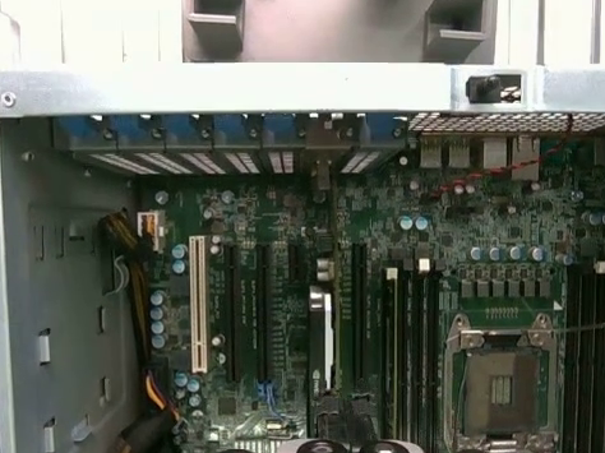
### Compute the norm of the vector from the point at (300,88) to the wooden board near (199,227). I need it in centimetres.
Can't see any wooden board.

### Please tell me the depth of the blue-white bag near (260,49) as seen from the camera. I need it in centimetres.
Not visible.

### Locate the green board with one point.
(484,223)

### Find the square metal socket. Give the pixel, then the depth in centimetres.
(502,389), 32.5 cm

